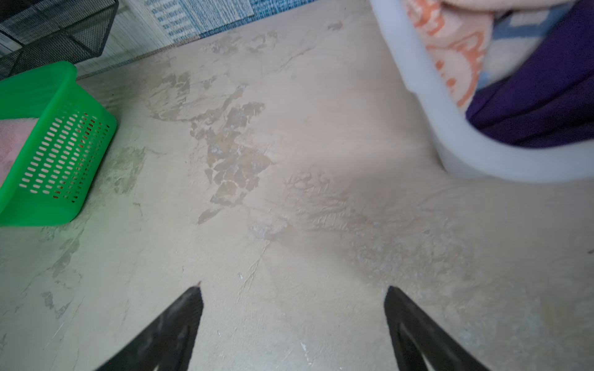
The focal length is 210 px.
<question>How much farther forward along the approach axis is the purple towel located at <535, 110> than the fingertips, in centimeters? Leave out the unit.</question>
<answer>8.3</answer>
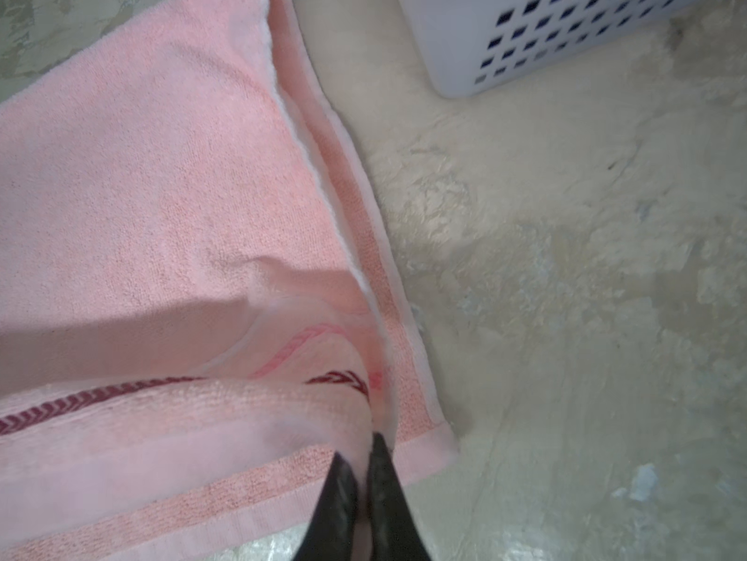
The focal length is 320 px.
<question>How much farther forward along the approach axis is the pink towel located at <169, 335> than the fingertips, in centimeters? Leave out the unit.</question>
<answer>9.3</answer>
